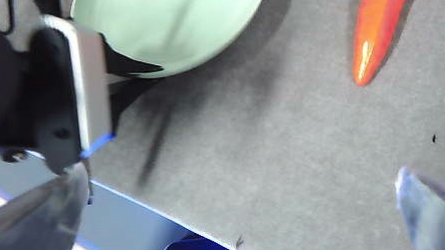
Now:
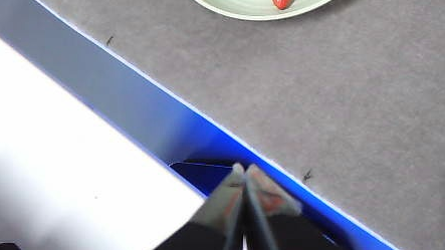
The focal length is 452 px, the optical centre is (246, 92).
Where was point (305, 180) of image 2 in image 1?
[238, 246]
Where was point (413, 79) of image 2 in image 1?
[317, 127]
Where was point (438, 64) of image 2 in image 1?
[336, 109]
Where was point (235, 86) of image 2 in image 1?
[162, 168]
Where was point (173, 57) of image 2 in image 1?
[102, 152]
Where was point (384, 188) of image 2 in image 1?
[309, 238]
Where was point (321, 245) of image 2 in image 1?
on the gripper
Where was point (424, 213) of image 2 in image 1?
out of view
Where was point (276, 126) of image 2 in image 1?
[204, 198]
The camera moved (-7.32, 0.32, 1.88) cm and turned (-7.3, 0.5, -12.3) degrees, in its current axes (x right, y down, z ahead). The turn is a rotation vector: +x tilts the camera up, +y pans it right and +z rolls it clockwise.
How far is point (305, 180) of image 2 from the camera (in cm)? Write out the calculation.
Match in image 1: (238, 246)
Lens distortion: small
Without the rotation = (238, 246) rotated by (7.3, -0.5, 12.3) degrees = (209, 179)
Parallax in x = 209 - 305 = -96 px
Pixels from centre = 209 - 246 = -37 px
Depth = (focal length * move right - pixels from centre * move ahead) / parallax = (452 * (-7.32) - (-37) * 1.88) / (-96) = (-3308.64 - (-69.56)) / (-96) = -3239.08 / (-96) = 33.7 cm
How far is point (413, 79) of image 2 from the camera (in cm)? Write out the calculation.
Match in image 1: (317, 127)
Lens distortion: small
Without the rotation = (317, 127) rotated by (7.3, -0.5, 12.3) degrees = (310, 84)
Parallax in x = 310 - 413 = -103 px
Pixels from centre = 310 - 246 = 64 px
Depth = (focal length * move right - pixels from centre * move ahead) / parallax = (452 * (-7.32) - 64 * 1.88) / (-103) = (-3308.64 - 120.32) / (-103) = -3428.96 / (-103) = 33.3 cm
